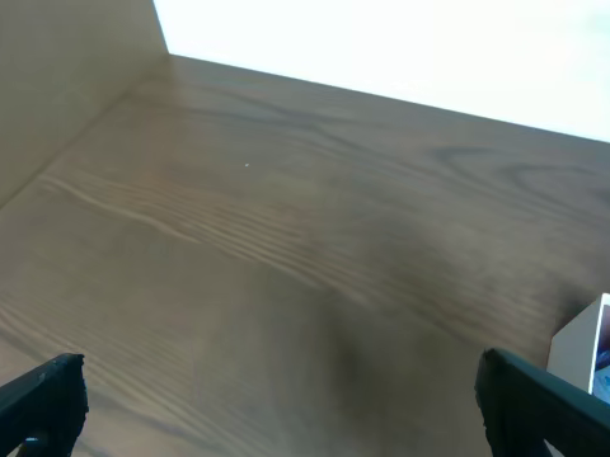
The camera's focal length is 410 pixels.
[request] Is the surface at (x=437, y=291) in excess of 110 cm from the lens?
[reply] No
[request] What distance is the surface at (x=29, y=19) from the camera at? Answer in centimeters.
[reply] 49.2 cm.
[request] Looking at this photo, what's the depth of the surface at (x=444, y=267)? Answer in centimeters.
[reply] The depth is 46.0 cm.
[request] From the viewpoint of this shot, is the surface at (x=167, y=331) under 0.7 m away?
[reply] Yes
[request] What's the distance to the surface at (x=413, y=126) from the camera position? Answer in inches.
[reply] Somewhere near 23.7 in.
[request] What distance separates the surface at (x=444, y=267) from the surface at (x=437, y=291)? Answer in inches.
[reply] About 1.3 in.
